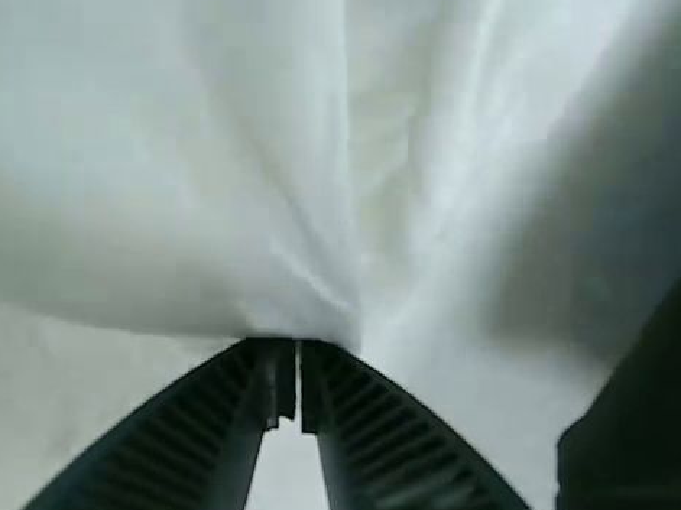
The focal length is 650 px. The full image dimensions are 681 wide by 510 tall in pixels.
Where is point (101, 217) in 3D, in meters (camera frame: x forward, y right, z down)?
(0.126, -0.046, -0.007)

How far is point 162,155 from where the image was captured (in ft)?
0.396

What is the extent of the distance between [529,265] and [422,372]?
3.1cm

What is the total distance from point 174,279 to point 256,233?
0.020 metres

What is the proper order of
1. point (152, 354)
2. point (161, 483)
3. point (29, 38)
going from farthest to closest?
point (152, 354), point (29, 38), point (161, 483)

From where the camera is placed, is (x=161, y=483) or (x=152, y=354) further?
(x=152, y=354)

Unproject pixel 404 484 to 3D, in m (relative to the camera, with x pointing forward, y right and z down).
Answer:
(0.090, 0.009, 0.032)

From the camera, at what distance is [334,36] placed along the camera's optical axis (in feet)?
0.365

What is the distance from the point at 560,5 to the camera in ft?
0.354

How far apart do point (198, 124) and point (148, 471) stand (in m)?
0.061

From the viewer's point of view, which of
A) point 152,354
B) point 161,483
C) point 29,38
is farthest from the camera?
point 152,354

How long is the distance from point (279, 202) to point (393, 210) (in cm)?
2.2

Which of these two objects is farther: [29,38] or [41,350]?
[41,350]

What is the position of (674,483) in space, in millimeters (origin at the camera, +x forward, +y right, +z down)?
(94, 48, 33)

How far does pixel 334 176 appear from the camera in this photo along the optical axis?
0.395ft

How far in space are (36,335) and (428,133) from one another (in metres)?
0.091

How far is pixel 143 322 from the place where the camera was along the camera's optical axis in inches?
5.29

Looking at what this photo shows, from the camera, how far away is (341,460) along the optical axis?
0.096 metres

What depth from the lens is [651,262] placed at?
125 mm

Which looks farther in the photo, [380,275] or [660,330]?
[380,275]

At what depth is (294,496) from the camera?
0.152 m

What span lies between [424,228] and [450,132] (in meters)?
0.019

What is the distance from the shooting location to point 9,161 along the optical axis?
0.122 m
